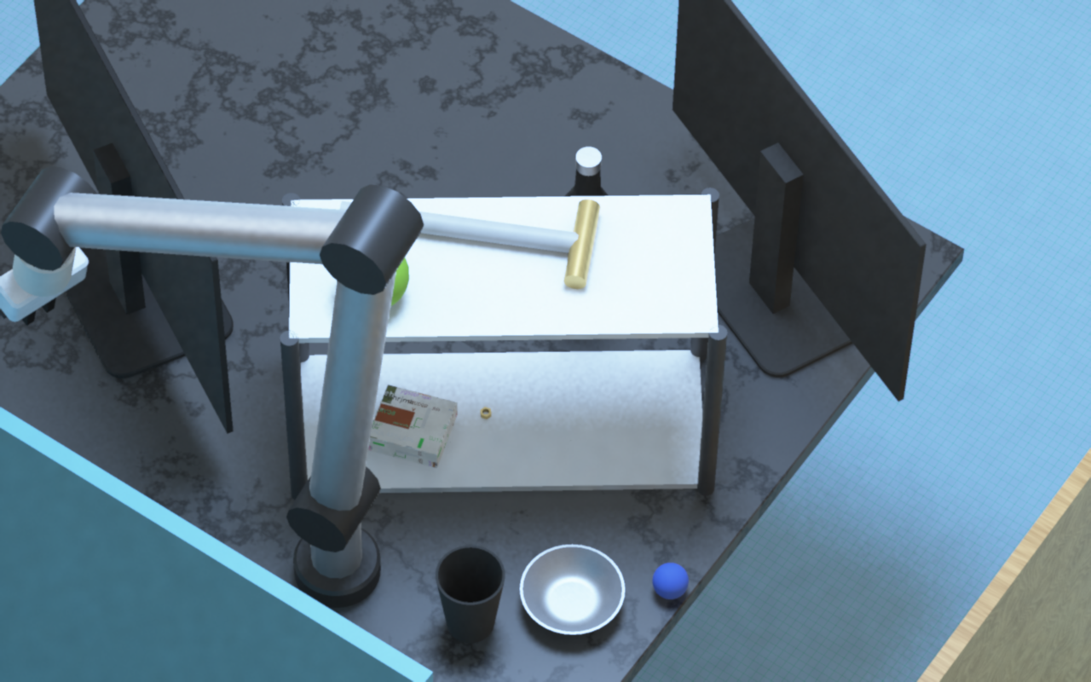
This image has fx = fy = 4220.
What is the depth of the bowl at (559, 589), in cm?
495.0
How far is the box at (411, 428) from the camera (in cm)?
535.4
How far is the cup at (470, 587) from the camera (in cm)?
509.9
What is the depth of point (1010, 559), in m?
4.726
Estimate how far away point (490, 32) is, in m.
5.470
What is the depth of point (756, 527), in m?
5.906
